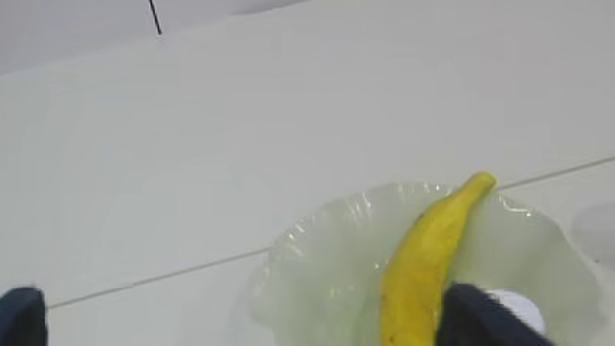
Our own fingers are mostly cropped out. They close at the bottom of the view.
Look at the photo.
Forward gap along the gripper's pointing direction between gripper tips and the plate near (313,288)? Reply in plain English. The plate near (313,288) is 0.358 metres ahead.
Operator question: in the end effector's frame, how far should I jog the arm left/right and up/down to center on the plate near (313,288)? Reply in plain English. You'd move 0.060 metres right and 0.216 metres down.
